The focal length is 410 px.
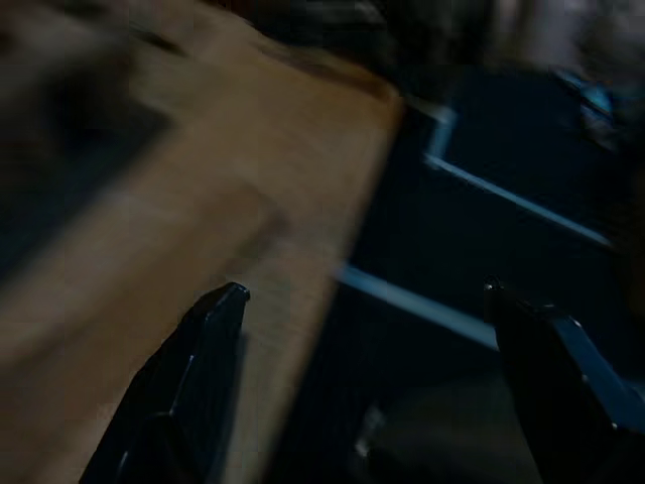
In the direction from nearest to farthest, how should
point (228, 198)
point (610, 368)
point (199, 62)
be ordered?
1. point (610, 368)
2. point (228, 198)
3. point (199, 62)

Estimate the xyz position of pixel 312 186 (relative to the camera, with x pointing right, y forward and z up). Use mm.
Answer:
(-5, 165, 21)

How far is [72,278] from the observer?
115 millimetres

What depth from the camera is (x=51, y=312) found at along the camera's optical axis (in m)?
0.108

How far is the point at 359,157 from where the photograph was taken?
0.594 ft

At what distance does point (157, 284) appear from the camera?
0.121 meters

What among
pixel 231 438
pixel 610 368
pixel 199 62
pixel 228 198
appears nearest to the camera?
pixel 610 368

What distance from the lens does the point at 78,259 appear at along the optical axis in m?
0.118

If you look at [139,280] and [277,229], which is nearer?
[139,280]

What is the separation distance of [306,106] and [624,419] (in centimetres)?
16.0

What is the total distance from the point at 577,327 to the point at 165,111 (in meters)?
0.152

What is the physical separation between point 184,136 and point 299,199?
0.161 feet

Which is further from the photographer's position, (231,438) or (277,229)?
(277,229)

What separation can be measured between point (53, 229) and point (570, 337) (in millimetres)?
136

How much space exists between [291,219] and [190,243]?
0.038 m

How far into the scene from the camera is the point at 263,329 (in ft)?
0.415

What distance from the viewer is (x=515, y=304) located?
9.3cm

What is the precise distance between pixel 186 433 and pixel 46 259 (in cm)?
7.9

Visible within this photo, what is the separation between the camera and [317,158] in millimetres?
173

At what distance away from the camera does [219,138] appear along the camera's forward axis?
0.160 metres

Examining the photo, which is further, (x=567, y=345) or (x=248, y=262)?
(x=248, y=262)

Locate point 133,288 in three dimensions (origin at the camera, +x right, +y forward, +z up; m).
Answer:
(-0.056, 0.119, -0.015)

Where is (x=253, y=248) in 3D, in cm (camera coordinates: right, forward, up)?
(-2.5, 14.0, -0.3)
